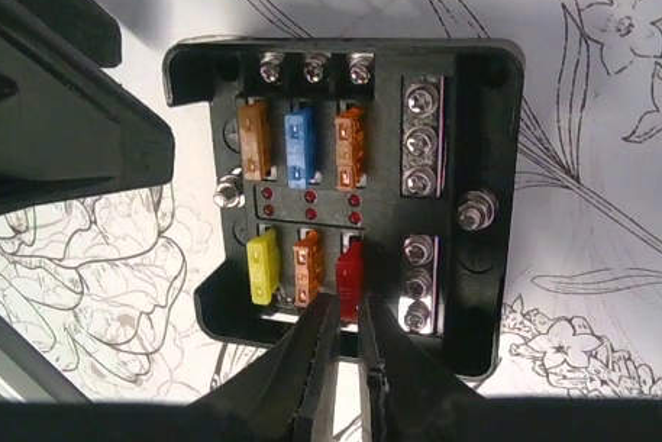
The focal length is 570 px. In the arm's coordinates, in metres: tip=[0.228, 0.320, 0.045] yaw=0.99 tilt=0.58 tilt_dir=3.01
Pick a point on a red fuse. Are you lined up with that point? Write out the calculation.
Red fuse: at (349, 276)
Spot straight below the gripper: (340, 298)
Gap right in the image ≈ 0.002 m
Gap up in the image ≈ 0.007 m
Image right, in the arm's axes = (cos(yaw), sin(yaw)) = (cos(0.99), sin(0.99)) = (0.549, 0.836)
Image up, in the arm's axes = (-sin(yaw), cos(yaw)) = (-0.836, 0.549)
Move = gap right × image right + gap up × image up = 0.002 × (0.549, 0.836) + 0.007 × (-0.836, 0.549) = (-0.005, 0.006) m
New position = tip + move = (0.228, 0.320) + (-0.005, 0.006) = (0.223, 0.326) m
Distance to move = √((-0.005)² + 0.006²) = 0.008 m
Lined up (within 0.02 m)? 0.008 < 0.02, so yes
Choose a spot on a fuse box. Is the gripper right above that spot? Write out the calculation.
Fuse box: at (468, 105)
Spot straight below the gripper: (340, 298)
Gap right in the image ≈ 0.029 m
Gap up in the image ≈ 0.050 m
Image right, in the arm's axes = (cos(yaw), sin(yaw)) = (cos(0.99), sin(0.99)) = (0.549, 0.836)
Image up, in the arm's axes = (-sin(yaw), cos(yaw)) = (-0.836, 0.549)
Move = gap right × image right + gap up × image up = 0.029 × (0.549, 0.836) + 0.050 × (-0.836, 0.549) = (-0.026, 0.052) m
New position = tip + move = (0.228, 0.320) + (-0.026, 0.052) = (0.202, 0.372) m
Distance to move = √((-0.026)² + 0.052²) = 0.058 m
Lined up (within 0.02 m)? 0.058 ≥ 0.02, so no
